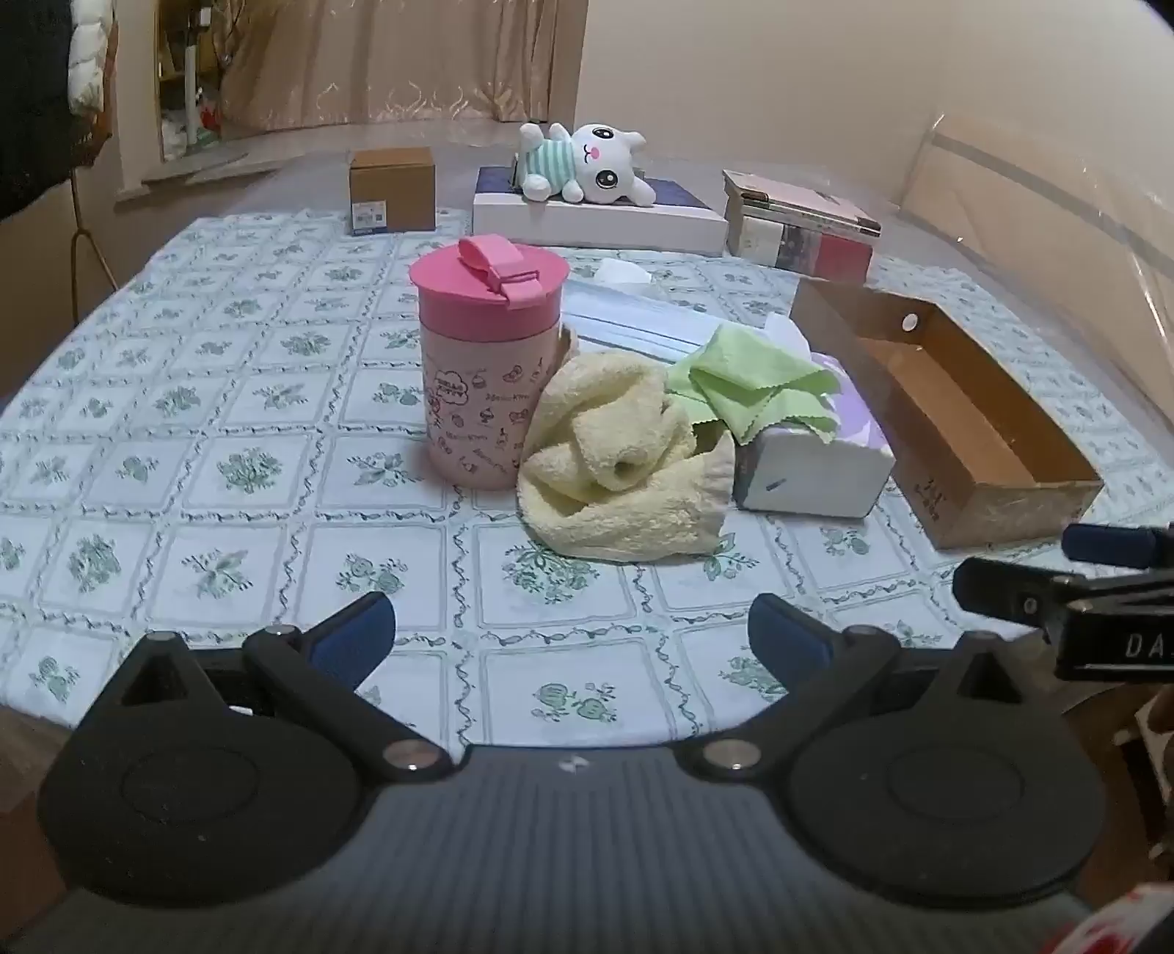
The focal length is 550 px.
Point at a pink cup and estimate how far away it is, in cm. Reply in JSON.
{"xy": [491, 296], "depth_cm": 26.6}
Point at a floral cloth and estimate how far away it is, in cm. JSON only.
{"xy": [213, 465], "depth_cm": 32.8}
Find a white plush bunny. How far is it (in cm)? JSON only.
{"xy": [588, 164], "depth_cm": 64.8}
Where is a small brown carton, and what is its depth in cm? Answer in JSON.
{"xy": [393, 183], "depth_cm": 65.6}
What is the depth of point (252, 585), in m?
0.268
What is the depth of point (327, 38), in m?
1.513
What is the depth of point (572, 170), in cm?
65.4
